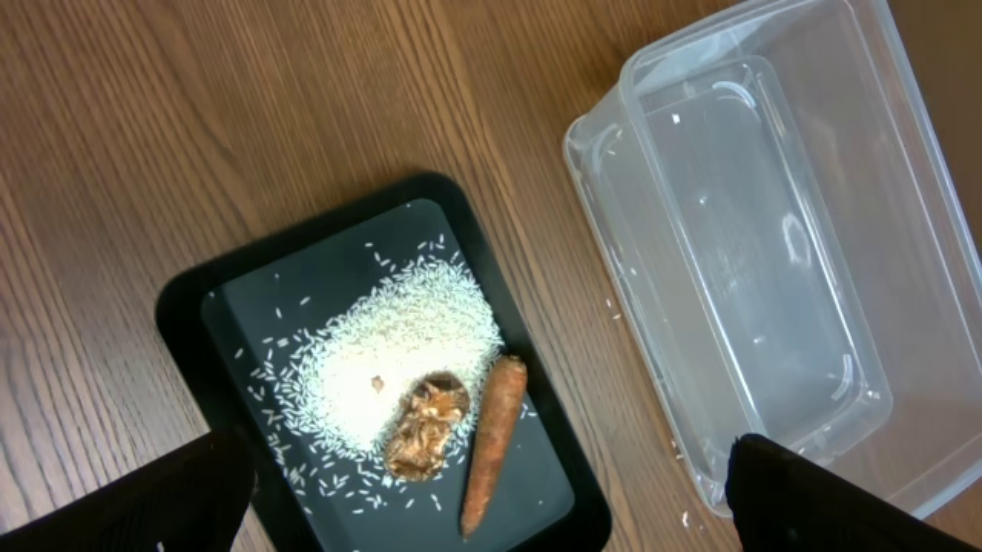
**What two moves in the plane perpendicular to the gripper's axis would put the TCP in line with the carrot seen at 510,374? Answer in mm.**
11 millimetres to the right and 127 millimetres down

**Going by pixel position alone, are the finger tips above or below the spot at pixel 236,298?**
below

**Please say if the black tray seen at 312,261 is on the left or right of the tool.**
left

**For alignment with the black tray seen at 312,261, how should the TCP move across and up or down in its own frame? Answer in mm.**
116 millimetres to the left and 59 millimetres down

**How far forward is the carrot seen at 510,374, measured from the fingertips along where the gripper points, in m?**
0.193 metres

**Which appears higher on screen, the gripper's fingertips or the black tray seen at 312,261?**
the black tray seen at 312,261

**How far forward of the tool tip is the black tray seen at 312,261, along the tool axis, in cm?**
22.2 centimetres

